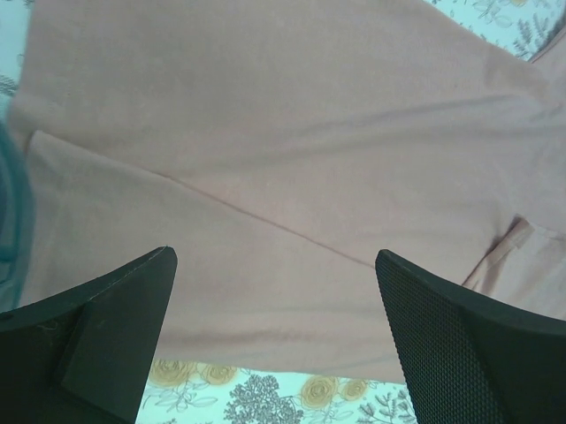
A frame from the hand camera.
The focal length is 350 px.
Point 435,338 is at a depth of 9 cm.
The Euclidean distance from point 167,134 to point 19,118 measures 9 cm.
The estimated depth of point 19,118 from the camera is 20 cm.
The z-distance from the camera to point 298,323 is 31 cm.
